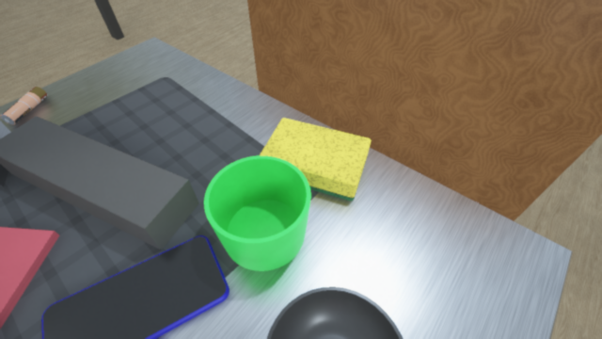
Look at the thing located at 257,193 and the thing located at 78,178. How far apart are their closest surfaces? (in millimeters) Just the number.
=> 38
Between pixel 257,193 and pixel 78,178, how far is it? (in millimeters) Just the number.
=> 180
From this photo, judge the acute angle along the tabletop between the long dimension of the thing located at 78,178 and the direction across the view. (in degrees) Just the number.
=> 25
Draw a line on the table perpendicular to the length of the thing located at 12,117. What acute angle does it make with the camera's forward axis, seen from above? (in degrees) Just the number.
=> 80
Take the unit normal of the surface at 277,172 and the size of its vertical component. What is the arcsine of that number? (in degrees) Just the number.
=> 3
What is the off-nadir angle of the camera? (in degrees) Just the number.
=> 40
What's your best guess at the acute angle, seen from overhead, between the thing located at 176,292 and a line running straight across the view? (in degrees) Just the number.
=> 30
